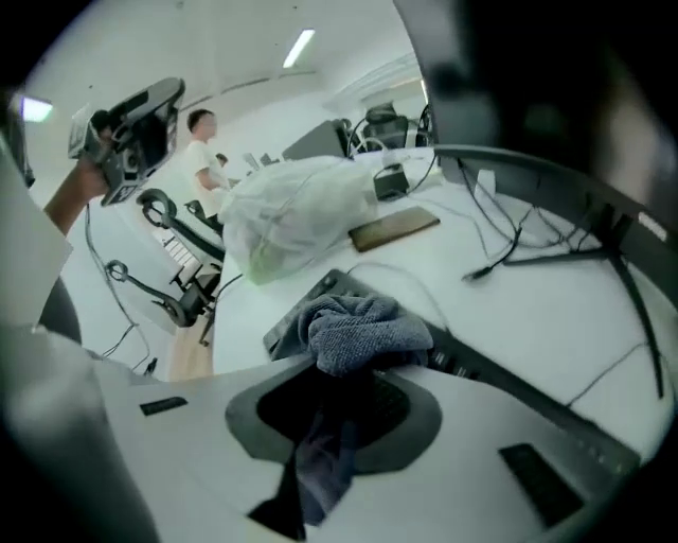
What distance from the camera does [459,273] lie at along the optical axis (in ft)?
0.554

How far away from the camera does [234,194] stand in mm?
249

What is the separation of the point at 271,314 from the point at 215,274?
4.783 feet

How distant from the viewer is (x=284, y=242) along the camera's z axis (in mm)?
264

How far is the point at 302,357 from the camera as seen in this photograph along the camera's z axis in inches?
3.54

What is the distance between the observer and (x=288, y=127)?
295.2 centimetres

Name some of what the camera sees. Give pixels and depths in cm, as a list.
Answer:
- cloth (364, 322): 9.3 cm

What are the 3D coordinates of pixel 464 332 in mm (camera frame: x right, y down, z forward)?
(121, 57, 125)

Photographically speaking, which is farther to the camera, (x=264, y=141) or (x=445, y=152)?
(x=264, y=141)

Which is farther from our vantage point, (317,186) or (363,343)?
(317,186)

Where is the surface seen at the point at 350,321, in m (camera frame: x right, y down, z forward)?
(0.007, 0.030, 0.095)

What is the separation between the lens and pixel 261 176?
0.831 ft

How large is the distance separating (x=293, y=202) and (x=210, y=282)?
1.394 metres

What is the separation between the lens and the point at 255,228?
0.260 metres

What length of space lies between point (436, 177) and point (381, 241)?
0.903 feet

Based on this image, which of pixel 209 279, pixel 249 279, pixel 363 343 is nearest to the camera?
pixel 363 343

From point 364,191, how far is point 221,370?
38.7 cm

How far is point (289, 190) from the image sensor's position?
0.244 m
